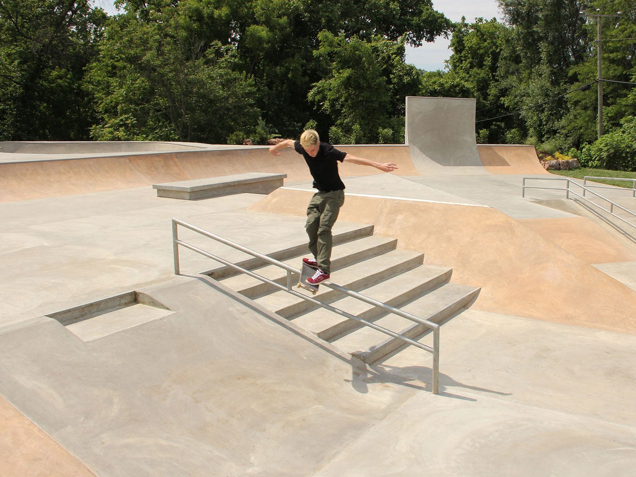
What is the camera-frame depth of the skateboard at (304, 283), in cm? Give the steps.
Edges: (313, 267), (313, 294)
Physical size across the line of sight ≈ 26.1 cm
Size in pixels = 294 − 267 = 27 px
Focal length ≈ 550 px
Depth = focal length × physical size ÷ size in pixels = 550 × 26.1 ÷ 27 = 531.7 cm
